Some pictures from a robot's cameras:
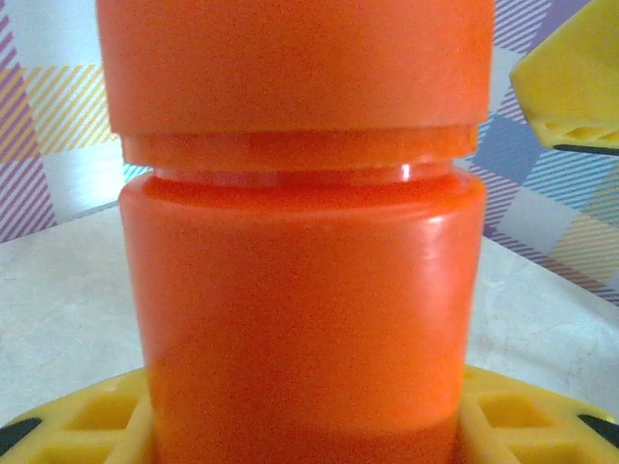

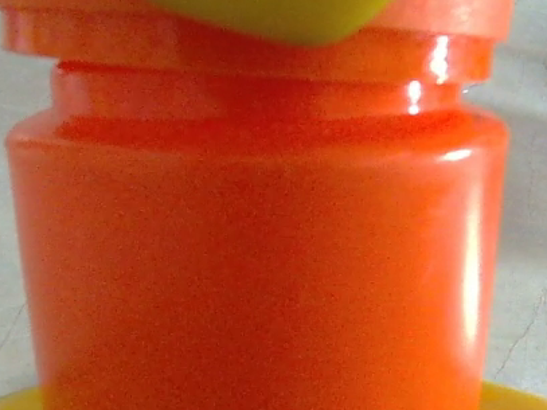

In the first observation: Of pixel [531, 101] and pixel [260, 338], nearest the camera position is pixel [260, 338].
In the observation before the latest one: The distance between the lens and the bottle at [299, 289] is 4.6 centimetres.
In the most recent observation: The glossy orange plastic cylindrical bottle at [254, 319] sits 4.7 centimetres from the camera.
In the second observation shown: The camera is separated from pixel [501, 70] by 37.2 centimetres.
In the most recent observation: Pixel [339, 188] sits 4.5 centimetres from the camera.
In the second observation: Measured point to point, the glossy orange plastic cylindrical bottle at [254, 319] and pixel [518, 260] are 27.1 centimetres apart.
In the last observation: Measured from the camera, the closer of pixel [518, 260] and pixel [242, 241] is pixel [242, 241].
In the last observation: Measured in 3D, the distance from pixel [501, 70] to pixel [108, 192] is 38.2 centimetres.
